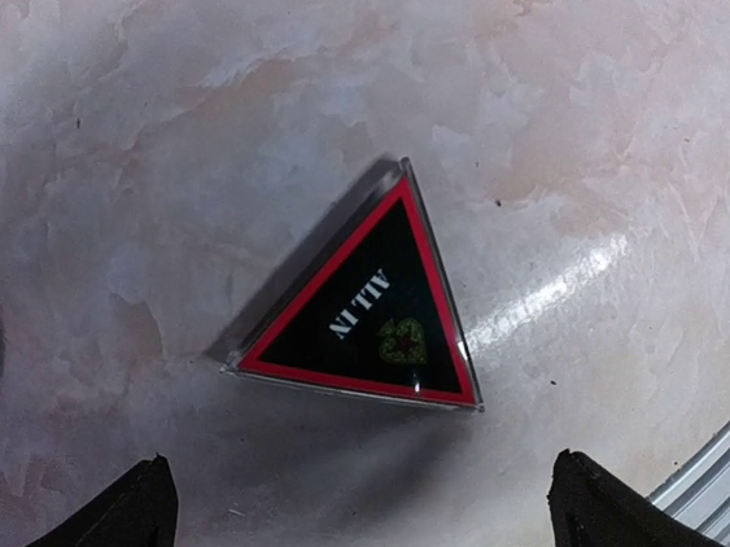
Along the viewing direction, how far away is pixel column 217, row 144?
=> ~11.2 centimetres
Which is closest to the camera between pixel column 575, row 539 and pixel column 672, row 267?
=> pixel column 575, row 539
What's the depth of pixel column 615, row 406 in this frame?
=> ~13.2 centimetres
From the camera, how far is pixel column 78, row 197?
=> ~10.8 centimetres
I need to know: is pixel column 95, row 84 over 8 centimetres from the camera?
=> yes
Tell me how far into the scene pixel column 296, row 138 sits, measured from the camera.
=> ~11.4 centimetres
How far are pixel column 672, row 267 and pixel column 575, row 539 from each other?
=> ~9.7 centimetres
